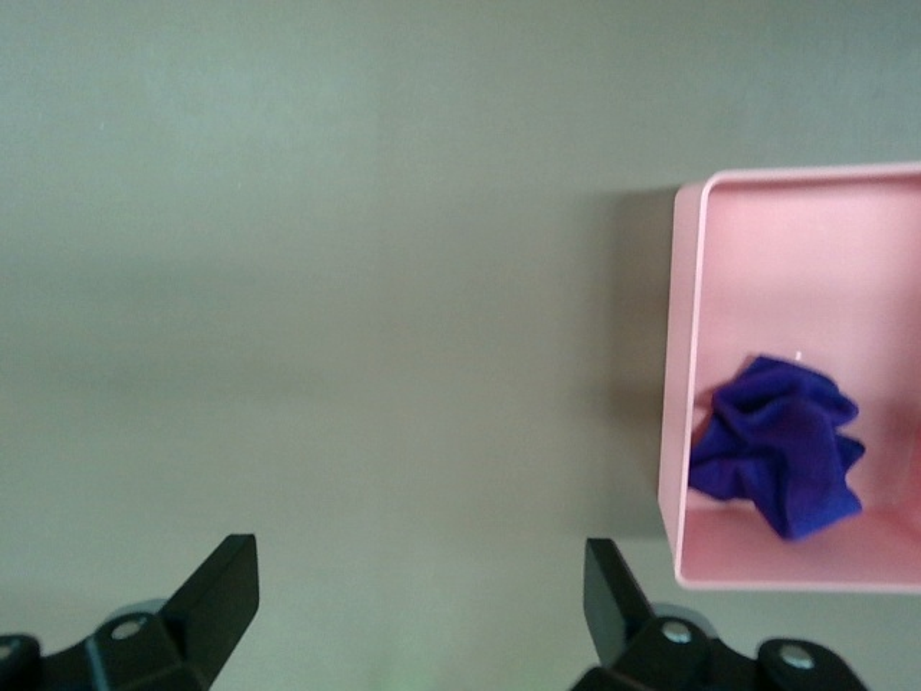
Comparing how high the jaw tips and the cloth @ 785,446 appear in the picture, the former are lower.
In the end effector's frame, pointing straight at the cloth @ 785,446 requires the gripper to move down.
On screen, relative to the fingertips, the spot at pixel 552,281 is higher.
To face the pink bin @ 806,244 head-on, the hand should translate 29.7 cm to the right and 11.1 cm up.
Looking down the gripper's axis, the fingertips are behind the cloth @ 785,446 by 29.6 cm.
